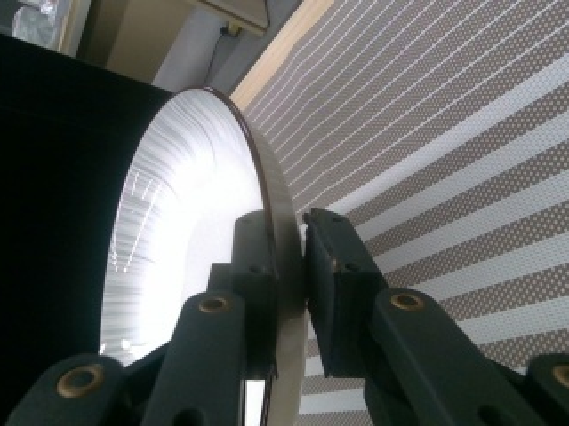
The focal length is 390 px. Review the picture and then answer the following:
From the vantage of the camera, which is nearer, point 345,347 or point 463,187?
point 345,347

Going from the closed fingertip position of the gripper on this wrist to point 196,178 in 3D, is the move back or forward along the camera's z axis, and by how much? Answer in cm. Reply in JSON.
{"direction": "forward", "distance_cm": 8.2}

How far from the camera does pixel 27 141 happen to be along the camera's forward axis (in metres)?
1.268

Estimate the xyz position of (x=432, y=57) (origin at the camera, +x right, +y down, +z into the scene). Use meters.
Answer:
(0.081, -0.086, 0.219)

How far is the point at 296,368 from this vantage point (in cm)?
9.0

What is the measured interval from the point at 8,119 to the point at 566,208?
60.21 inches

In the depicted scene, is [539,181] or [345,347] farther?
[539,181]

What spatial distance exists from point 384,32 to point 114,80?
1.271 m

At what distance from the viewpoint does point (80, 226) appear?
1350mm

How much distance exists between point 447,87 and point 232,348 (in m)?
0.199

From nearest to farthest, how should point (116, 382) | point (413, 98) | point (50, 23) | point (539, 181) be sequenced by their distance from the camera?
point (116, 382) → point (539, 181) → point (413, 98) → point (50, 23)

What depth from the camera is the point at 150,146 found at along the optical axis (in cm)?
20.6

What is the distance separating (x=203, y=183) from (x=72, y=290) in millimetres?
1343

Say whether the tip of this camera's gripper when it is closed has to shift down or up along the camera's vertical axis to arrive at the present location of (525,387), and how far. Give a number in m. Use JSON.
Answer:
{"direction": "down", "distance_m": 0.018}

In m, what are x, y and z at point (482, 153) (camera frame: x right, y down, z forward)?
(0.093, -0.028, 0.190)

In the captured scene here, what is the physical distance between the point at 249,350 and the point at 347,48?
25.0 cm

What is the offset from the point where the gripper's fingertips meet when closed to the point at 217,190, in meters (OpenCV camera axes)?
(-0.032, -0.017, 0.073)

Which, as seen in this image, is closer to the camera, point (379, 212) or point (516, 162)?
point (516, 162)

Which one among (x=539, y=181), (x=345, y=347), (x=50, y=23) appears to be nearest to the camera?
(x=345, y=347)

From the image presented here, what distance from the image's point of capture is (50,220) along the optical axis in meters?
1.295

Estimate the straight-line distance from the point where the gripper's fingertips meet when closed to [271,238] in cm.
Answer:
2.2

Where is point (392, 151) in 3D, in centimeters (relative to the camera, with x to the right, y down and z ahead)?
(6.3, -3.6, 23.3)

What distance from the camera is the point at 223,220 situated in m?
0.187

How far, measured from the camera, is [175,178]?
203 millimetres

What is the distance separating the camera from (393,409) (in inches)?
2.51

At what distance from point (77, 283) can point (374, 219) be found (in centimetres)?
135.6

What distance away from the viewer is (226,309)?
6.8 centimetres
